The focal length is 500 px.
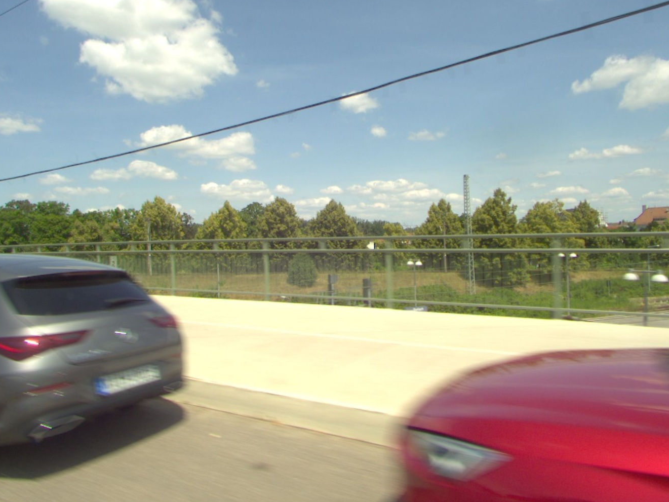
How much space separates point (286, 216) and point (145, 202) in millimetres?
21709

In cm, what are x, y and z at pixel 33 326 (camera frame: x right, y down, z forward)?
(-195, 47, 308)

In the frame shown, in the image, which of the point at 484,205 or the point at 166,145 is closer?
the point at 166,145

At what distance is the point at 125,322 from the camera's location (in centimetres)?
355

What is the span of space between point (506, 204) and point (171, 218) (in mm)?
48083

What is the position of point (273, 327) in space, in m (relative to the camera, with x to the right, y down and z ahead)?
(-0.90, 1.08, 7.19)

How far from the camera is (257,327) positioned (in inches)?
286

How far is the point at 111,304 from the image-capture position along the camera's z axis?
11.8 ft

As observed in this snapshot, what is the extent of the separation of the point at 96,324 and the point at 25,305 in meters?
0.48

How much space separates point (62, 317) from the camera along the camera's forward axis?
3.25 metres

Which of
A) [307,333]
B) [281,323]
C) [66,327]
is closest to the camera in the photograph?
[66,327]

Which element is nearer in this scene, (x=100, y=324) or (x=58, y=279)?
(x=100, y=324)

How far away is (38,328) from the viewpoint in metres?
3.08

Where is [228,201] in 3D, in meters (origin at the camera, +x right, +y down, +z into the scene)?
(-16.71, -7.49, 76.97)

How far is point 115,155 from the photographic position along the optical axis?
497 inches

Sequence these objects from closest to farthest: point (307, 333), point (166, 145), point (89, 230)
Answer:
1. point (307, 333)
2. point (166, 145)
3. point (89, 230)

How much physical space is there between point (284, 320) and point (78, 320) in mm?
4588

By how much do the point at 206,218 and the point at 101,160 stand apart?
214 feet

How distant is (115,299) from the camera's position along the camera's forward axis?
3.69 m

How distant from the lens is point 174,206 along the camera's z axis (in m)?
76.6

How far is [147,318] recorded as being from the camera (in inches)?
144

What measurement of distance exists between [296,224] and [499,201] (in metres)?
29.9

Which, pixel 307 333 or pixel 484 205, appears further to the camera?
pixel 484 205
